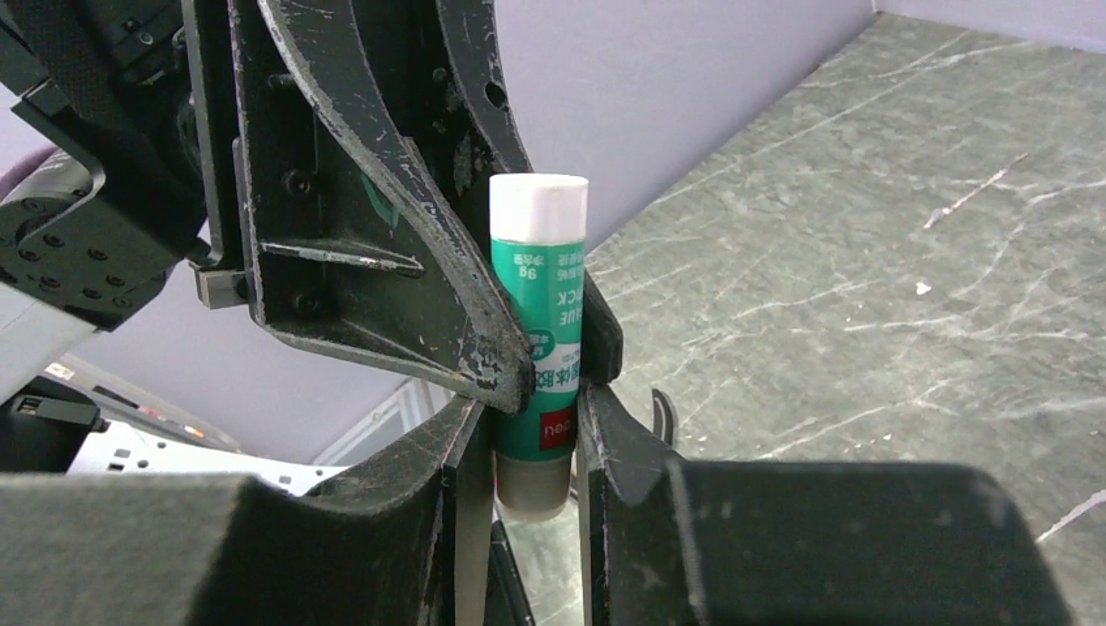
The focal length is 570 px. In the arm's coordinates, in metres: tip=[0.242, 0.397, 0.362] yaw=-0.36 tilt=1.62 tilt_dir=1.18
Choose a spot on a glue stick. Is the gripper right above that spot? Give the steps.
Glue stick: pixel (538, 307)
Where the gripper would land: (541, 381)
Gap right in the image: about 0.023 m
Gap up in the image: about -0.012 m (measured parallel to the ground, though from here the point appears above the landing spot)
Image right, in the arm's axes = (cos(yaw), sin(yaw)) = (cos(-0.36), sin(-0.36)) = (0.936, -0.352)
Image up, in the arm's axes = (-sin(yaw), cos(yaw)) = (0.352, 0.936)
Move = gap right * image right + gap up * image up = 0.023 * (0.936, -0.352) + (-0.012) * (0.352, 0.936) = (0.017, -0.019) m
Goal = tip + move = (0.242, 0.397) + (0.017, -0.019) = (0.259, 0.378) m
Length of the move = sqrt(0.017^2 + (-0.019)^2) = 0.025 m
Lined up (within 0.02 m)? 0.025 >= 0.02, so no
